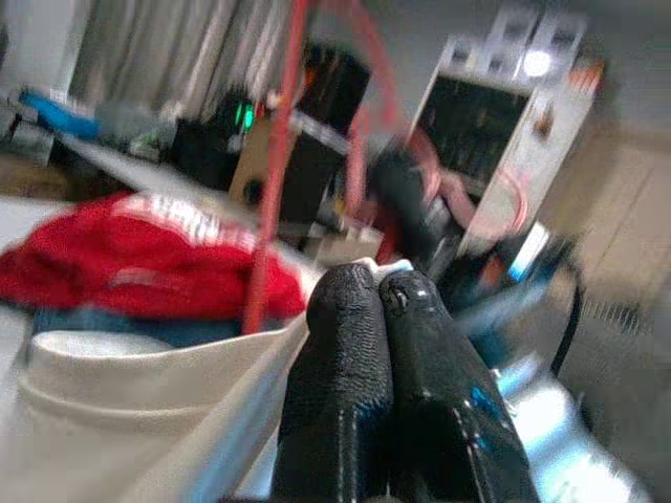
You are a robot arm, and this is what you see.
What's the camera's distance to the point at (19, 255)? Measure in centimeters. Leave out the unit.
48.9
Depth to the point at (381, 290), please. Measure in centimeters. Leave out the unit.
8.5
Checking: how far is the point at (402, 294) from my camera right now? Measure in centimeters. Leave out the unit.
7.9
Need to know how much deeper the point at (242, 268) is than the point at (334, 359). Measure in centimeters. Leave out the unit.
53.6
